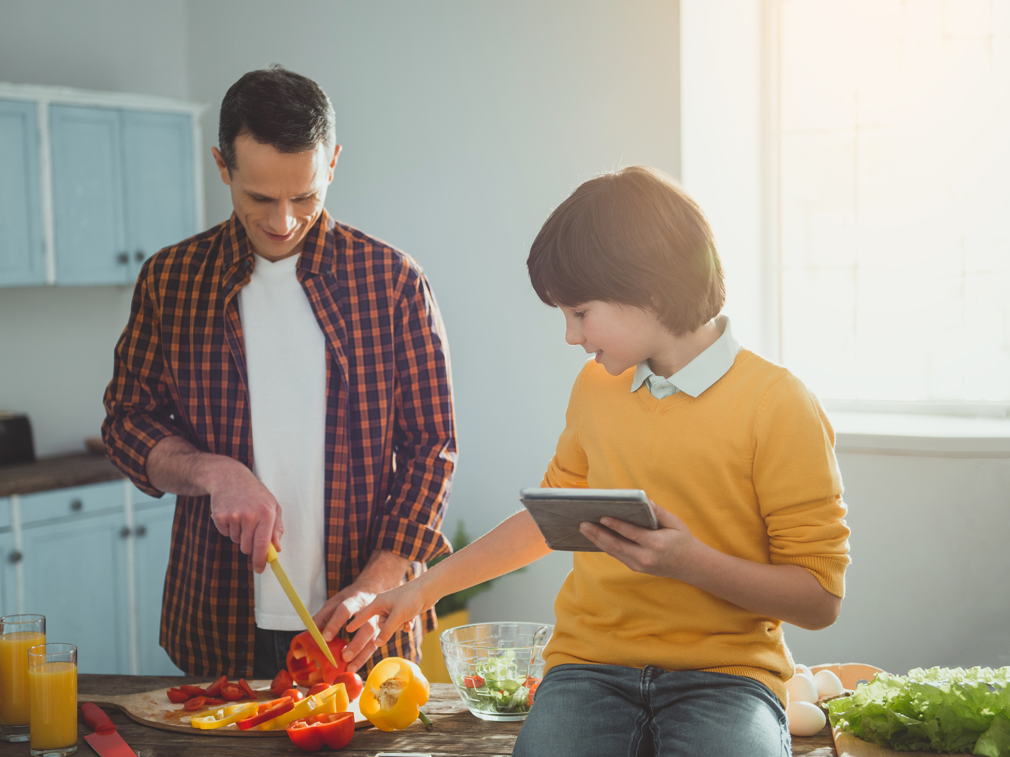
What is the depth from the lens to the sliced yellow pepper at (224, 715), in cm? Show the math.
Edge pixels: (191, 725), (258, 707)
Physical size across the view ≈ 10.2 cm
Size in pixels = √((258 - 191)² + (725 - 707)²) = 69 px
Focal length ≈ 930 px
Depth = focal length · physical size / size in pixels = 930 · 10.2 / 69 = 137.5 cm
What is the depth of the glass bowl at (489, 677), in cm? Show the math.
Edge pixels: (439, 637), (551, 637)
Physical size across the view ≈ 16.9 cm
Size in pixels = 551 - 439 = 112 px
Depth = focal length · physical size / size in pixels = 930 · 16.9 / 112 = 140.3 cm
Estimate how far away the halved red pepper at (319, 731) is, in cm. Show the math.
Edge pixels: (287, 733), (354, 728)
Physical size across the view ≈ 9.1 cm
Size in pixels = √((354 - 287)² + (733 - 728)²) = 67 px
Depth = focal length · physical size / size in pixels = 930 · 9.1 / 67 = 126.3 cm
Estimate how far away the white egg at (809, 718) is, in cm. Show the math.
Edge pixels: (788, 718), (826, 718)
Physical size across the view ≈ 5.3 cm
Size in pixels = 826 - 788 = 38 px
Depth = focal length · physical size / size in pixels = 930 · 5.3 / 38 = 129.7 cm
